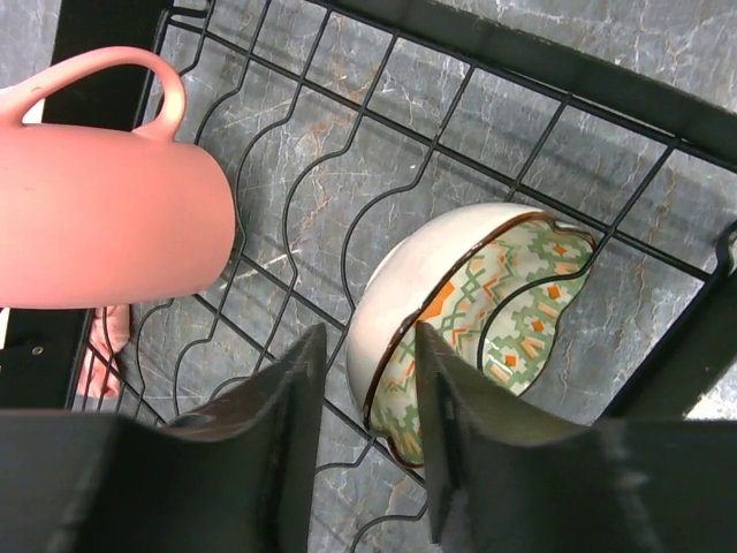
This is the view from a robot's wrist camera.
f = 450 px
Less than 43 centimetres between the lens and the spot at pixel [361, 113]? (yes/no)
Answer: Yes
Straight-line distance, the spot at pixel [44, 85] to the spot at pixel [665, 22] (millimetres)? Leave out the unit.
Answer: 226
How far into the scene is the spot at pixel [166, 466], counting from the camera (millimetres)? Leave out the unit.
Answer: 40
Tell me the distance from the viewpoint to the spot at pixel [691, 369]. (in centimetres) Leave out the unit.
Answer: 11.7
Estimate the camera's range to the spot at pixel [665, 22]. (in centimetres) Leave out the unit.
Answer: 15.5
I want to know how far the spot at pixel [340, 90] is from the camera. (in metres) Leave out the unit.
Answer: 0.222
